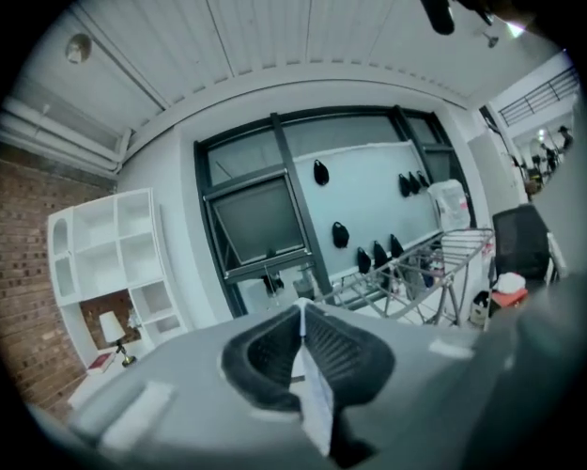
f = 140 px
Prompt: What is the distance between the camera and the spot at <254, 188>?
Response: 132 cm.

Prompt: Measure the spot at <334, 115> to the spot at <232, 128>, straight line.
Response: 120 cm.

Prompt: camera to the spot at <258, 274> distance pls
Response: 122 cm.

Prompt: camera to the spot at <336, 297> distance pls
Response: 136 cm.

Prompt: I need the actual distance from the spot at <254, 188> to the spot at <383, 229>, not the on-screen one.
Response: 137 cm.

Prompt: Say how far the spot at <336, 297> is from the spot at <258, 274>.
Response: 82 cm.

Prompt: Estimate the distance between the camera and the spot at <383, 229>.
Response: 130 cm.

